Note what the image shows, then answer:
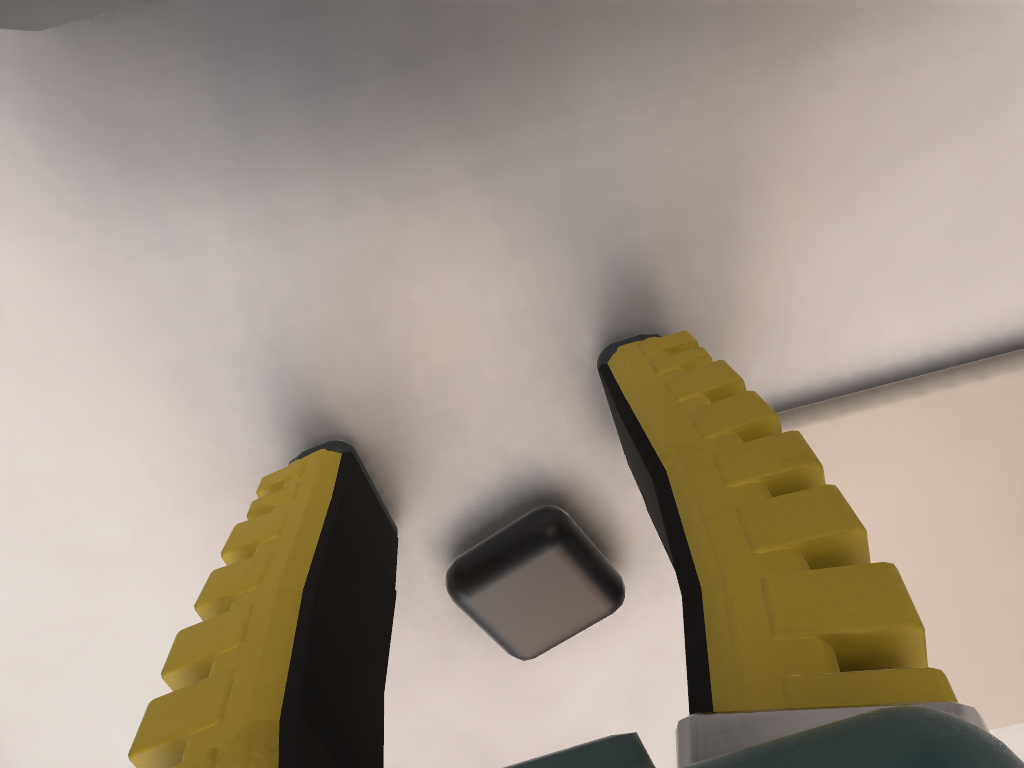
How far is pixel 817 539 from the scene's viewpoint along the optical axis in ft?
0.236

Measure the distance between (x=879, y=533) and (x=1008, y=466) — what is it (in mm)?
32

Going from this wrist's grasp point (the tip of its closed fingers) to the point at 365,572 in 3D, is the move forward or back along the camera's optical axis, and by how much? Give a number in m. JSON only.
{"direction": "back", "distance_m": 0.020}

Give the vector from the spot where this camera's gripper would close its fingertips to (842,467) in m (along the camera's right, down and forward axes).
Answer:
(0.080, 0.003, 0.009)

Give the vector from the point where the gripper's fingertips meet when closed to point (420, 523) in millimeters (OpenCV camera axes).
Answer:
(-18, 17, 15)

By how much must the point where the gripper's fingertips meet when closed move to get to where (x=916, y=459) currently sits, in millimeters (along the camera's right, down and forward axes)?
(97, 1, 10)

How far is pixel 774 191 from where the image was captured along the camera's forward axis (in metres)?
0.126

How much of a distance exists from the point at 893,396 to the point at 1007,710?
124 mm

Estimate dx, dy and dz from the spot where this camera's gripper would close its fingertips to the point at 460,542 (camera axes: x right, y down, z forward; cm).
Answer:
(-0.9, 2.2, 1.8)

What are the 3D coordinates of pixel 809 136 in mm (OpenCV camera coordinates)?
(56, -47, 122)

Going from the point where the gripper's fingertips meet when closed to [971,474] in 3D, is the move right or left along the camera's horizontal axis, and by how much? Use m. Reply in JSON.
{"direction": "right", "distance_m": 0.112}

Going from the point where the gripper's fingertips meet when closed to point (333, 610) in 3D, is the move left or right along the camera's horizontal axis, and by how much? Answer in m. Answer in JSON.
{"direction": "left", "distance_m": 0.024}

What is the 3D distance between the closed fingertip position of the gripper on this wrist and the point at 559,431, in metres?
0.017

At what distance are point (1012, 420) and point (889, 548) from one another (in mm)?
40

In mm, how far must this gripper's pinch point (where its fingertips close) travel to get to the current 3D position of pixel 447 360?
23

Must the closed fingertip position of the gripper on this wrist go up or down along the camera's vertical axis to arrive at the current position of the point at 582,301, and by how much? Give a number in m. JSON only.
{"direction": "up", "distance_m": 0.033}

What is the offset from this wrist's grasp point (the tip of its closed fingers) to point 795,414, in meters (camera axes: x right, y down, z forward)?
(0.067, -0.009, 0.005)

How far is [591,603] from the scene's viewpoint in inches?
5.98

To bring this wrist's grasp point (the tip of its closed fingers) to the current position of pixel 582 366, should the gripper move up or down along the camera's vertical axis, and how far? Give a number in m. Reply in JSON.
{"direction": "up", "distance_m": 0.020}

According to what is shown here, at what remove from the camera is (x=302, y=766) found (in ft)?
0.238
